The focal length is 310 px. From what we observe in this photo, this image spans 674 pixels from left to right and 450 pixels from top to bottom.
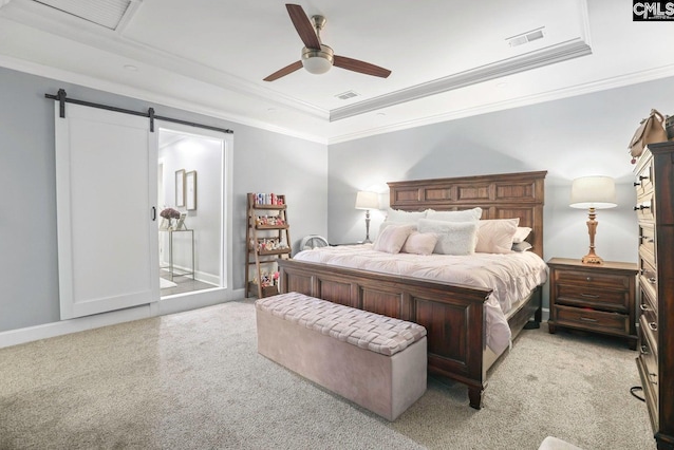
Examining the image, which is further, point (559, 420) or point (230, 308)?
point (230, 308)

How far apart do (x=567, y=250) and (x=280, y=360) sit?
3.28m

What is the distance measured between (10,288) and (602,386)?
4875mm

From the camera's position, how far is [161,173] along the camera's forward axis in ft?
22.4

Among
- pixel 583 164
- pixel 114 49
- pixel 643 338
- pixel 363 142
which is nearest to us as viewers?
pixel 643 338

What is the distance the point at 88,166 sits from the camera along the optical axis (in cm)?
320

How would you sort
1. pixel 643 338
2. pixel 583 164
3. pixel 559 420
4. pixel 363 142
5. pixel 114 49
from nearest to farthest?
pixel 559 420 < pixel 643 338 < pixel 114 49 < pixel 583 164 < pixel 363 142

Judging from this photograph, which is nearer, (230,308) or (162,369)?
(162,369)

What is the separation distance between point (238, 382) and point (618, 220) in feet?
12.8

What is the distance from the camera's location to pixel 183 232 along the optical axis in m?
6.05

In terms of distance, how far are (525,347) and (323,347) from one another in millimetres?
1960

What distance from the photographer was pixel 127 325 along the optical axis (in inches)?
132

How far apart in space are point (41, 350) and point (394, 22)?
13.4 ft

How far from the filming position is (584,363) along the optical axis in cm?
246

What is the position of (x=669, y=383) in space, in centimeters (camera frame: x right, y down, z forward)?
(161, 77, 150)

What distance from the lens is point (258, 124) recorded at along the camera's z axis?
471cm

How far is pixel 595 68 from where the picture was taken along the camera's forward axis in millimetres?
2968

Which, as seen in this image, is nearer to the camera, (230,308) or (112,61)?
(112,61)

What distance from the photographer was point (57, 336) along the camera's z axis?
3037 millimetres

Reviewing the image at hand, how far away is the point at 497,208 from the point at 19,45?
501 cm

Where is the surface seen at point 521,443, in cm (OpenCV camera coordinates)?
(94, 111, 159)

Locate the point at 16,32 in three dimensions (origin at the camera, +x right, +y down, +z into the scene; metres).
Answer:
(-2.50, -1.50, 2.41)

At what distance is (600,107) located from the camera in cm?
325
